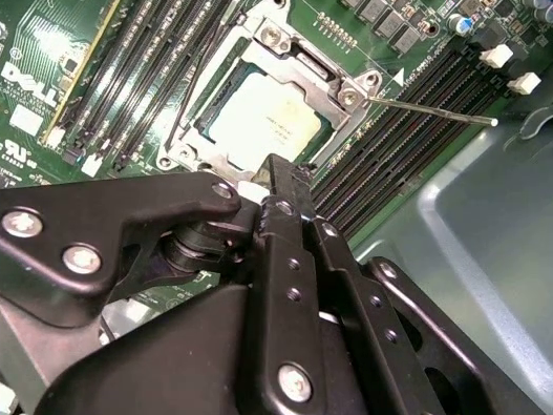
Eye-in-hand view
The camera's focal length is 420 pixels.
the spot at pixel (527,360) vs the spot at pixel (119,255) depth delta (inches): 2.8
which farther the spot at pixel (355,211) or the spot at pixel (221,88): spot at pixel (355,211)
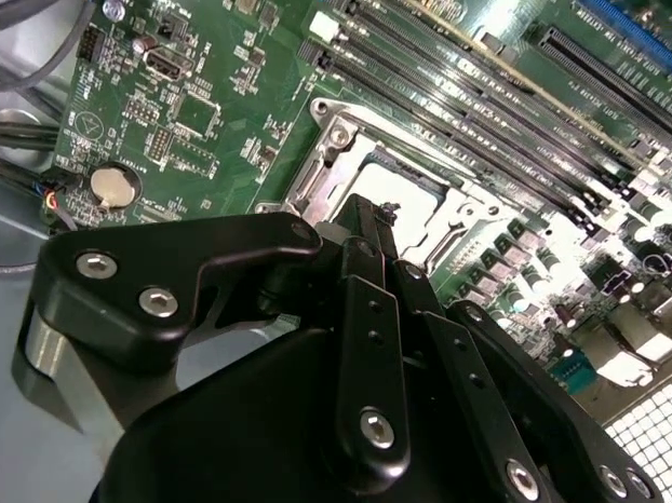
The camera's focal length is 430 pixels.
the spot at pixel (107,54) vs the spot at pixel (92,342) depth delta (inches): 4.1
which farther the spot at pixel (471,311) or the spot at pixel (444,72): spot at pixel (444,72)
